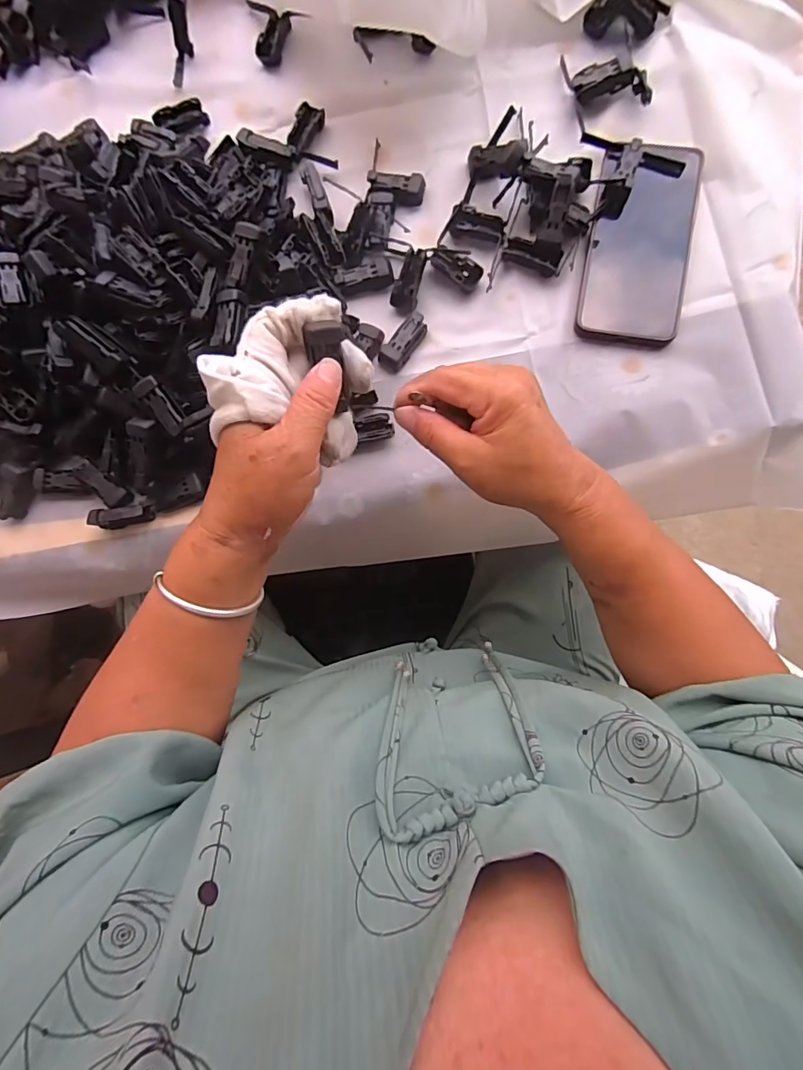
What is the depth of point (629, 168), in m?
0.360
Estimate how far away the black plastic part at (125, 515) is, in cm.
38.7
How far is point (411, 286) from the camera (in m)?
0.383
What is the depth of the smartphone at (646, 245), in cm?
38.2
